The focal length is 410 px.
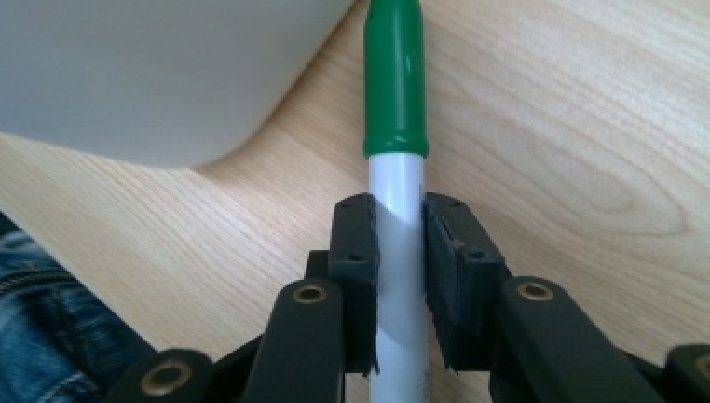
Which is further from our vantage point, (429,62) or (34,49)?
(429,62)

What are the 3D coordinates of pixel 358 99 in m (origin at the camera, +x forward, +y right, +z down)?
(0.126, 0.001, -0.032)

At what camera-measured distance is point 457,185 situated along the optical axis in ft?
0.384

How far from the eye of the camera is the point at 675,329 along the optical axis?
0.332 ft

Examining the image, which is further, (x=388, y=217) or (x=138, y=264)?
(x=138, y=264)

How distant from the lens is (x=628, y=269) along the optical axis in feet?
0.344

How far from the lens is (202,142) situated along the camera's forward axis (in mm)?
106

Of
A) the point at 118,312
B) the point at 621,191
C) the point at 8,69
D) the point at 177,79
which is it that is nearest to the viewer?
the point at 8,69

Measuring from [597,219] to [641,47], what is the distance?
5.0 cm

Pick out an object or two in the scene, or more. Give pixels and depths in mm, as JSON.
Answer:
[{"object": "green-capped white marker", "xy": [397, 161], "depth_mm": 91}]

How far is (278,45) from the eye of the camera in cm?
10.2

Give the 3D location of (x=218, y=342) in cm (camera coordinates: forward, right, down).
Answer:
(12.7, -4.2, 4.4)

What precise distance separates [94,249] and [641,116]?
0.175 m

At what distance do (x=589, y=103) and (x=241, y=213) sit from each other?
10.9cm

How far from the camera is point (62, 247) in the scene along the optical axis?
0.467 feet

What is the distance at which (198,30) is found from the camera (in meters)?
0.083

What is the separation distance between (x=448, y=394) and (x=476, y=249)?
5.6 centimetres

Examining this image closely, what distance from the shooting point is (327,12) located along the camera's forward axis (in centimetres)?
10.9
